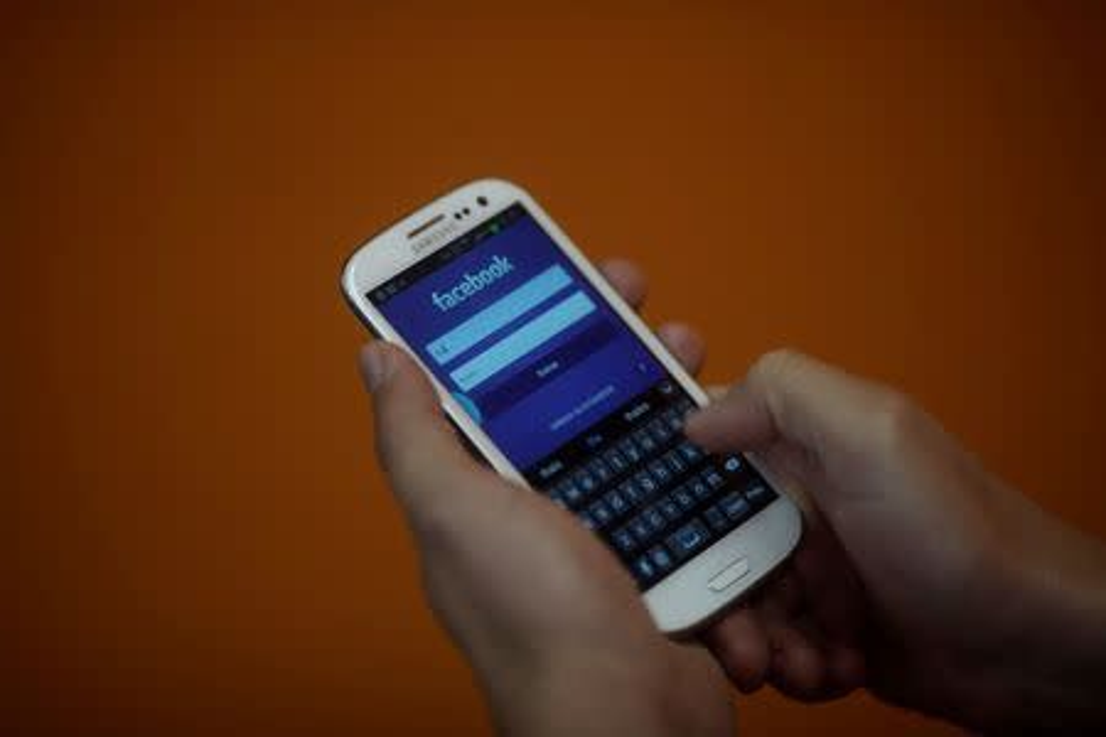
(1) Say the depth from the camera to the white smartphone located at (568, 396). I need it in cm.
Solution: About 51.5 centimeters from the camera.
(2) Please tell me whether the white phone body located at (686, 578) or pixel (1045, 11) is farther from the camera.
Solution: It would be pixel (1045, 11).
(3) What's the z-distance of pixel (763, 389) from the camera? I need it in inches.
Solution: Its depth is about 19.2 inches.
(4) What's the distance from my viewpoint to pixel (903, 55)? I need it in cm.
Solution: Maybe 66.9 centimeters.
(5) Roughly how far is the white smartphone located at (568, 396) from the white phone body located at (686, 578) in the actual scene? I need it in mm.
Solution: About 60 millimeters, straight-line.
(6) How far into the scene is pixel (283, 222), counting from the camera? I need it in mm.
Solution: I'd say 638 millimeters.
